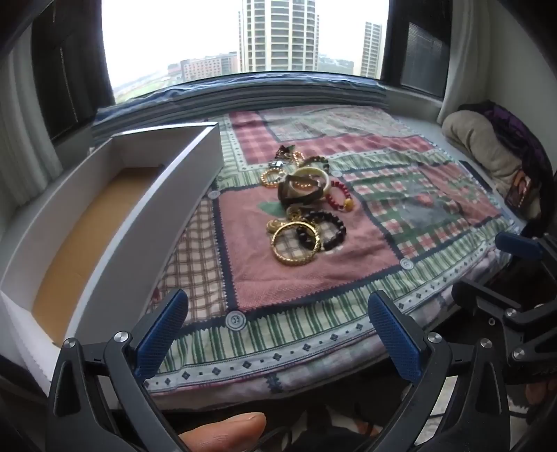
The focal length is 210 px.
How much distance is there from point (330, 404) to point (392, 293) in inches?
8.40

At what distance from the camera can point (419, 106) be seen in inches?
31.57

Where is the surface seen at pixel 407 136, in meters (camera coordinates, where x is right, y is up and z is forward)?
(0.449, 0.324, 0.590)

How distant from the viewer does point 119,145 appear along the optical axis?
0.409 m

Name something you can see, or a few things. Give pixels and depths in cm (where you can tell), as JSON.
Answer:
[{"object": "long white cardboard box", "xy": [122, 223]}, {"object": "patchwork plaid quilt", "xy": [383, 223], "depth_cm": 32.9}]

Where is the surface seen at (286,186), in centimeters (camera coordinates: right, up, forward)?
(1.7, 7.5, 35.7)

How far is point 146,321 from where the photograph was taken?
70 mm

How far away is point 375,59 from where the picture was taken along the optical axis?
29.08 inches

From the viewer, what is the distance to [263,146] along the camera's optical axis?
0.501 m

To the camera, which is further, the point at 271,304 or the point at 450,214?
the point at 450,214

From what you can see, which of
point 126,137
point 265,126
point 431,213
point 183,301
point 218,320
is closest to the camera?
point 183,301

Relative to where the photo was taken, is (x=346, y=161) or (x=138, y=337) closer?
(x=138, y=337)

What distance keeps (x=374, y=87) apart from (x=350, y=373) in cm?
99.1

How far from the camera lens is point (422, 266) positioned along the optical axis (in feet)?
0.886

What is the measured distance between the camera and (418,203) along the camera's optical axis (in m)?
0.362

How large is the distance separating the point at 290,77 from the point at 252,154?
1.442 ft

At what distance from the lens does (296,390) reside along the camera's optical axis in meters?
0.190

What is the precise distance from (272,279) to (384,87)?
99.5 centimetres
